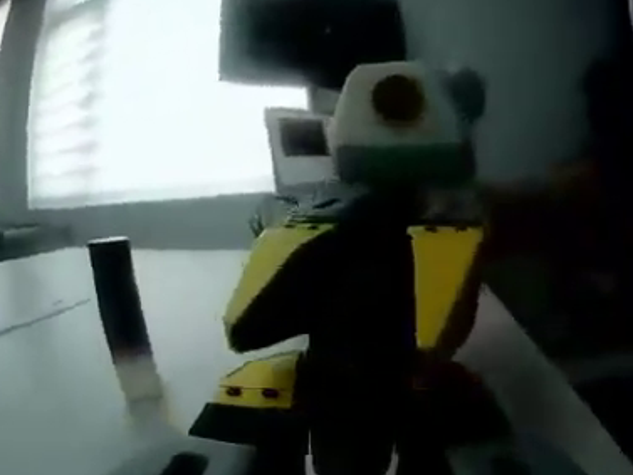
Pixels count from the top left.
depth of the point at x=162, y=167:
144 cm
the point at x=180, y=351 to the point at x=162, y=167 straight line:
130 cm
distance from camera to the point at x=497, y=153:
109 cm
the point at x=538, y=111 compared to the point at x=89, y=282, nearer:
the point at x=89, y=282
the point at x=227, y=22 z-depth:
81 cm
